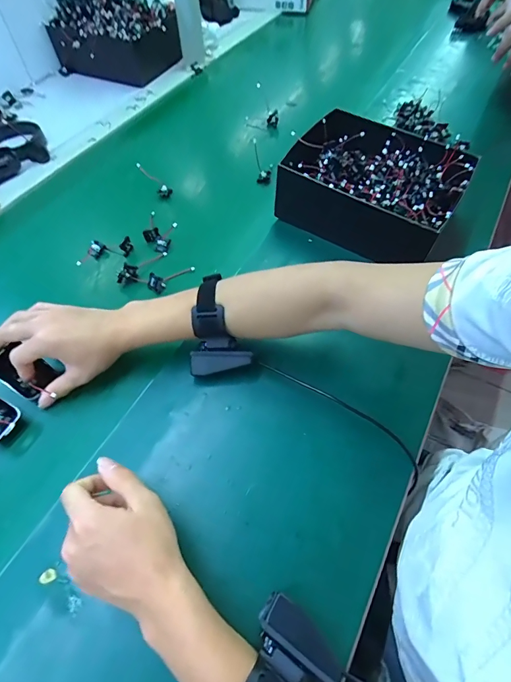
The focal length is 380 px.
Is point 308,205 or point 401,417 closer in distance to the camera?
point 401,417

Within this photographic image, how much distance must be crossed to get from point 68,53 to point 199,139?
0.342 metres

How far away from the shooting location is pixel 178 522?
356 millimetres

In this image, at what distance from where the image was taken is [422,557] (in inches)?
15.22

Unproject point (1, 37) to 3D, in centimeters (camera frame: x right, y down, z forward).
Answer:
(-51.8, -61.9, 79.3)

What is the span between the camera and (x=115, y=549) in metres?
0.281

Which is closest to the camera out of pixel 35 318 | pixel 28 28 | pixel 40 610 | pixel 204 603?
pixel 204 603

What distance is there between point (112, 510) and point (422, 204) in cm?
51.3

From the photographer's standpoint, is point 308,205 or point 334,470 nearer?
point 334,470

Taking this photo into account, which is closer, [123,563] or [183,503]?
[123,563]

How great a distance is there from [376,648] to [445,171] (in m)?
0.610

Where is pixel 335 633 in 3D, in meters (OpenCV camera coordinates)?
(0.072, 0.262, 0.331)

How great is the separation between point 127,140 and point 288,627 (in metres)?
1.086

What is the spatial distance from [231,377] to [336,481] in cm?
16.1

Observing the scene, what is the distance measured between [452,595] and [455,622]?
21 mm

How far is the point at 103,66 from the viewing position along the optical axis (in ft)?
2.787

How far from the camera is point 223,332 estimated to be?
40.6cm

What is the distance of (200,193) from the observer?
1156mm

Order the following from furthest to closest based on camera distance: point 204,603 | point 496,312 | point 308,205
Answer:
point 308,205 > point 204,603 > point 496,312

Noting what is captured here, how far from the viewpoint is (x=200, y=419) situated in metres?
0.414

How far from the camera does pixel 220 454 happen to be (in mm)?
394

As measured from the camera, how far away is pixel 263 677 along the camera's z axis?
0.259 m

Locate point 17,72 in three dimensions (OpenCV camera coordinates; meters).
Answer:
(-0.513, -0.578, 0.835)
